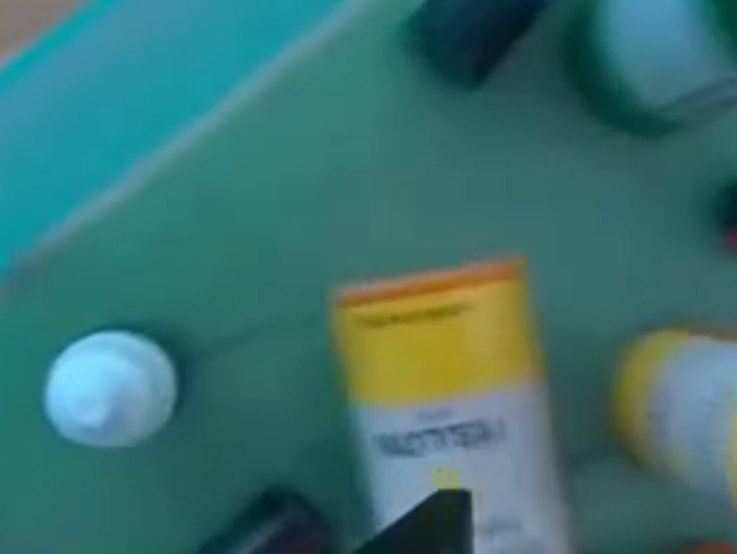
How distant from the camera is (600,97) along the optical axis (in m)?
0.189

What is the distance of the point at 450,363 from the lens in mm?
160

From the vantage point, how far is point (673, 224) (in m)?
0.199

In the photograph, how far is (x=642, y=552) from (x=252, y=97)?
0.421 ft

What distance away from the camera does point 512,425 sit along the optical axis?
162mm

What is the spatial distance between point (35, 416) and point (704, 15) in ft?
0.459

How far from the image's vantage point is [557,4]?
0.196 m

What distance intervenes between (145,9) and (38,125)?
29mm

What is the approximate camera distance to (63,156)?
18.7cm

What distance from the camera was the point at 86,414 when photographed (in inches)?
6.10

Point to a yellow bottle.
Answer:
(447, 470)

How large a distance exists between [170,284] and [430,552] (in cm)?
11.6

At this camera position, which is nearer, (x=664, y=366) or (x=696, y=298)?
(x=664, y=366)

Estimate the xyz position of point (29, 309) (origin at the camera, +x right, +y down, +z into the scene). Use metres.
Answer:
(-0.061, 0.007, 0.187)

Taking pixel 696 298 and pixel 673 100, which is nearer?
pixel 673 100

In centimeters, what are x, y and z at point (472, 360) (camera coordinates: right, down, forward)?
(1.9, 1.5, 16.0)

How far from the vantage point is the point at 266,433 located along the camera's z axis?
0.625 ft
